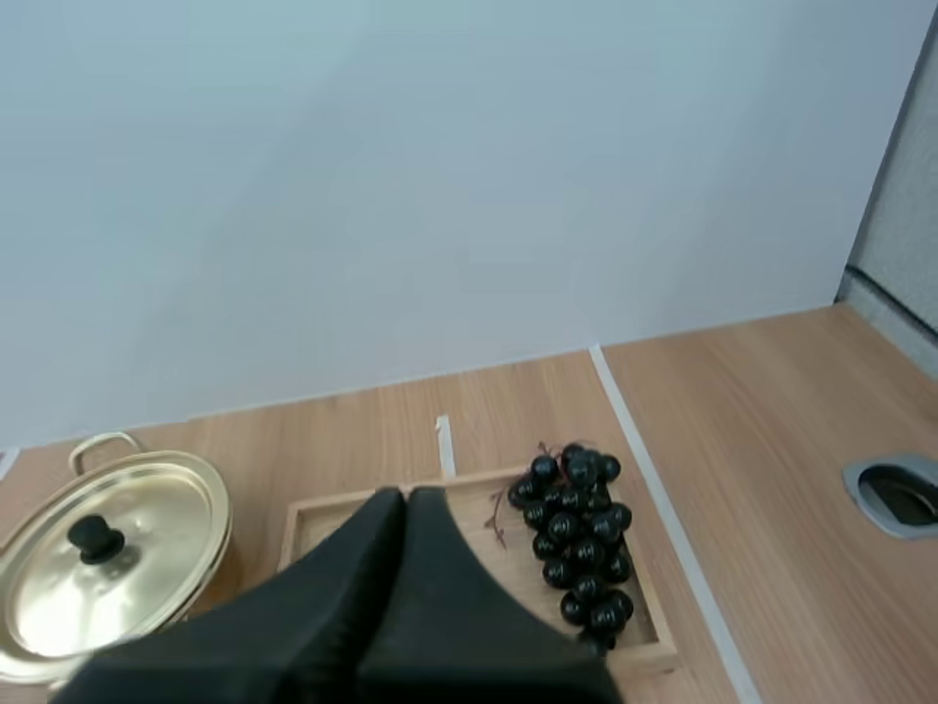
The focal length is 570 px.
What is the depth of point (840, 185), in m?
0.495
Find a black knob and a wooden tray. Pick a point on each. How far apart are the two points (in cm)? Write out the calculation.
Black knob: pixel (93, 536), depth: about 37.2 cm
Wooden tray: pixel (642, 651), depth: about 34.1 cm
Difference across the image: about 35.9 cm
Depth difference = 37.2 - 34.1 = 3.1 cm
Total distance = sqrt(difference across the image^2 + depth difference^2) = sqrt(35.9^2 + 3.1^2) = 36.0 cm
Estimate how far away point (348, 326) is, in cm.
53.7
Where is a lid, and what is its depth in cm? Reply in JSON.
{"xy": [125, 546], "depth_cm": 38.9}
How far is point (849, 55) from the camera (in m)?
0.424
